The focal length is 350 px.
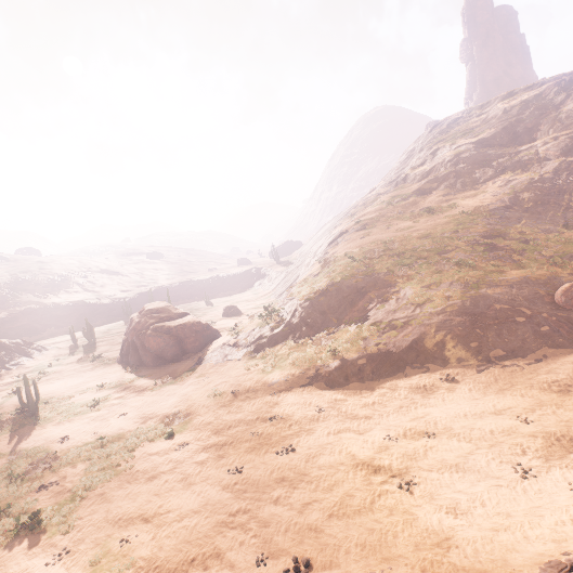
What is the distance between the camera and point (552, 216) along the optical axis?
103 feet

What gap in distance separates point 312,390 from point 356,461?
626 cm

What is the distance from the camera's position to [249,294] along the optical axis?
221ft

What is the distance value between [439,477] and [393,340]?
9.43 m

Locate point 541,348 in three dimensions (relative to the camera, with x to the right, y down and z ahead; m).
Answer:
(12.67, 3.06, 17.93)

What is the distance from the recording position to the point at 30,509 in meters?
13.9

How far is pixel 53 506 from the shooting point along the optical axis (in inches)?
545

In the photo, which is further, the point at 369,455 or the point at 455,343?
the point at 455,343

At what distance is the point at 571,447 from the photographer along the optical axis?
12151 millimetres

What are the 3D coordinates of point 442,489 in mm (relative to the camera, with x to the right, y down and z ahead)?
(4881, 6362, 11348)

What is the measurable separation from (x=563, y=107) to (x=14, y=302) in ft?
312

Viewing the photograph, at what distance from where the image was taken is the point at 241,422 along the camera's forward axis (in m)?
17.5

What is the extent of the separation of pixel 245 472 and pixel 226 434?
10.5 feet

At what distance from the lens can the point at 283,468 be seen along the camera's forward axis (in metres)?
13.6

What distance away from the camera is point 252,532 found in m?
10.9

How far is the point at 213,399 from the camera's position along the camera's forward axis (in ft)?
66.2

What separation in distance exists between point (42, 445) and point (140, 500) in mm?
10044

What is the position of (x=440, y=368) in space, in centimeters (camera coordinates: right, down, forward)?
(799, 428, 1859)

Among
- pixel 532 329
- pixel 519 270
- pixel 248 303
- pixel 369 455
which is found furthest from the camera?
pixel 248 303

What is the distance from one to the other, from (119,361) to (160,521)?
981 inches

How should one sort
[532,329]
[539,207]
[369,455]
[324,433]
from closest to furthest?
[369,455] → [324,433] → [532,329] → [539,207]

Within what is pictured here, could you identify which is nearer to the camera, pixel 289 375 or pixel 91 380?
pixel 289 375

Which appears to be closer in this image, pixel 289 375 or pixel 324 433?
pixel 324 433
